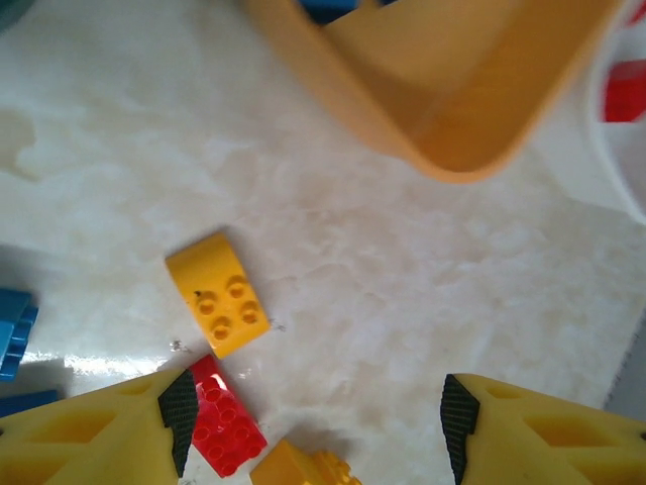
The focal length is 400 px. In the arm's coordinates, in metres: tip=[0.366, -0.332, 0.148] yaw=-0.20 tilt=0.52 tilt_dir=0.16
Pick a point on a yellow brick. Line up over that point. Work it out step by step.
Yellow brick: pixel (219, 293)
Going straight down, the gripper lands at: (205, 258)
Gap right in the picture ≈ 0.003 m
Gap up in the picture ≈ -0.017 m
Picture right, in the arm's axes = (cos(yaw), sin(yaw)) = (cos(-0.20), sin(-0.20)) = (0.980, -0.199)
Picture up, in the arm's axes = (-sin(yaw), cos(yaw)) = (0.199, 0.980)
Move = gap right * picture right + gap up * picture up = 0.003 * (0.980, -0.199) + (-0.017) * (0.199, 0.980) = (0.000, -0.017) m
New position = tip + move = (0.366, -0.332) + (0.000, -0.017) = (0.366, -0.349) m
Distance to move = sqrt(0.000^2 + (-0.017)^2) = 0.017 m
Lined up before the move (within 0.02 m)? 0.017 < 0.02, so yes
